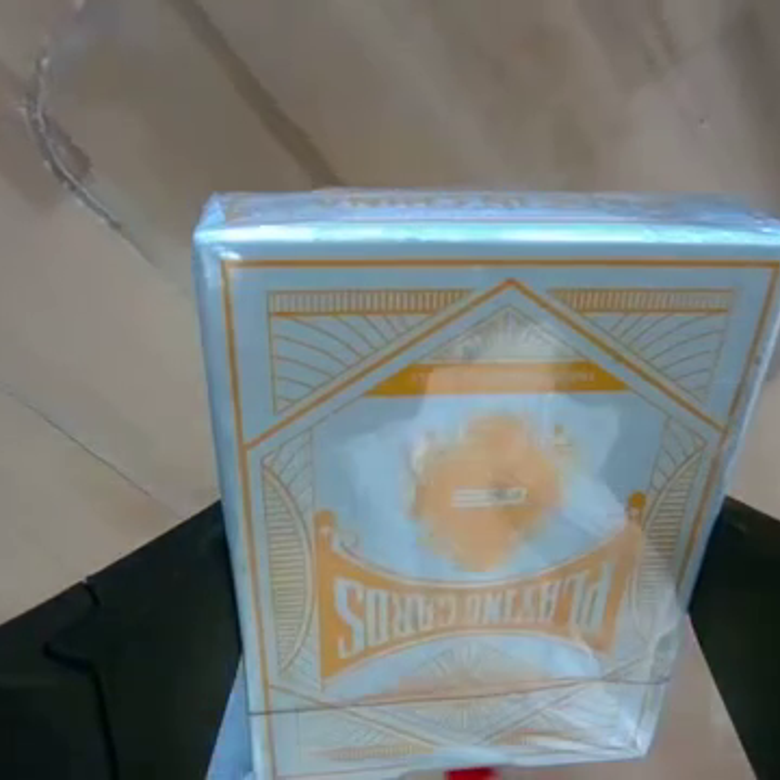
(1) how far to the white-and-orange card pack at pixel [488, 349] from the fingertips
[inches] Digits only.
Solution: 1.6
